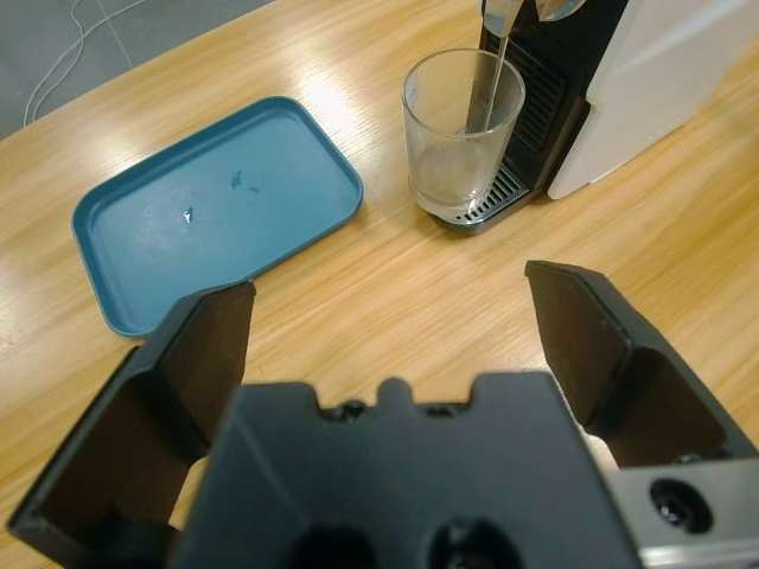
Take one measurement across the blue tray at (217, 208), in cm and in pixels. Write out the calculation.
Real size ≈ 23.9 cm
Opposite edges: (90, 277), (333, 145)
Size in the image = √((333 − 90)² + (277 − 145)²) = 277 px
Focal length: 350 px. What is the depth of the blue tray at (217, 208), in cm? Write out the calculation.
Distance = focal length × real size / size in the image = 350 × 23.9 / 277 = 30.2 cm
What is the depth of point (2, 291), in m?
0.31
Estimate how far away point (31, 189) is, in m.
0.35
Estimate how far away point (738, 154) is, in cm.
30.9
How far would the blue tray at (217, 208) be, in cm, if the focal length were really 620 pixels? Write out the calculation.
Distance = focal length × real size / size in the image = 620 × 23.9 / 277 = 53.5 cm
